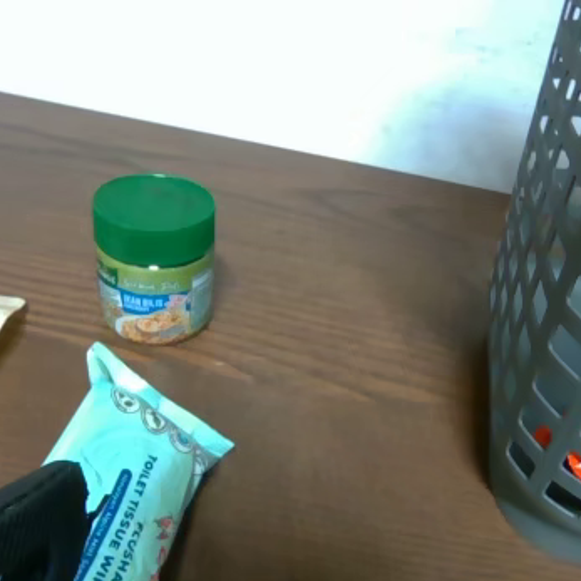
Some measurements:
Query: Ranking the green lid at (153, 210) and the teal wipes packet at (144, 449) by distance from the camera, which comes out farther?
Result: the green lid
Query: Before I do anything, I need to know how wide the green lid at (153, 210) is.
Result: 0.06 meters
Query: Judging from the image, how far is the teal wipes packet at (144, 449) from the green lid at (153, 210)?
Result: 0.13 meters
